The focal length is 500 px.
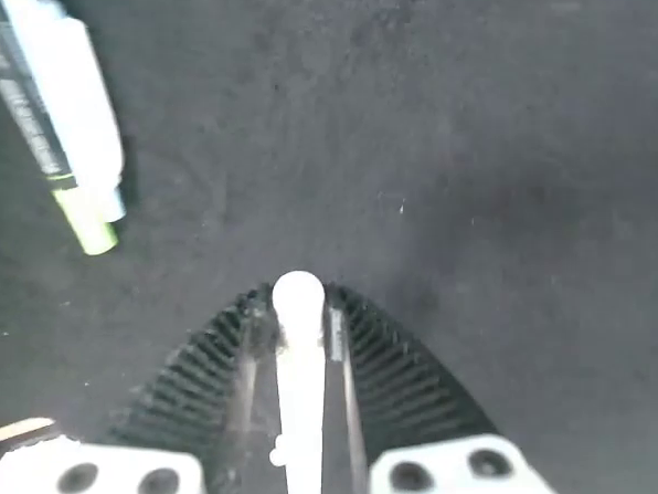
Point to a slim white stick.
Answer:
(300,395)

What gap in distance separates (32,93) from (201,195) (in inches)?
2.10

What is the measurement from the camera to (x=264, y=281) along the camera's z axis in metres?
0.179

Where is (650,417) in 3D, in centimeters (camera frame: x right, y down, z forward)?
(12.2, 6.5, 19.3)

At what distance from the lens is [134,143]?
15.3 centimetres

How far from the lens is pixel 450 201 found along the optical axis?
5.93 inches

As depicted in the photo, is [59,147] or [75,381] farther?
[75,381]

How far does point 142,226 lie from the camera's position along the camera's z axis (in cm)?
17.1

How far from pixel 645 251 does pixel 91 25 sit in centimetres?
17.1

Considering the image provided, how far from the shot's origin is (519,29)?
0.119 meters

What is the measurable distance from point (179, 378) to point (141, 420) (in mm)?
11

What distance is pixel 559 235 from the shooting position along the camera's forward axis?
0.153 metres

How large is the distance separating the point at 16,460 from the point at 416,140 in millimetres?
281

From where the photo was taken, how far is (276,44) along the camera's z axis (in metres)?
0.129

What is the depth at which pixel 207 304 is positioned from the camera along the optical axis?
18.9 cm

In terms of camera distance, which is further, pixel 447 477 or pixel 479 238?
pixel 479 238

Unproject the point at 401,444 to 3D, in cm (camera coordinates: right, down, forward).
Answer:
(1.2, 3.3, 8.5)

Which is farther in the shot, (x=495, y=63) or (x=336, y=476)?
(x=336, y=476)
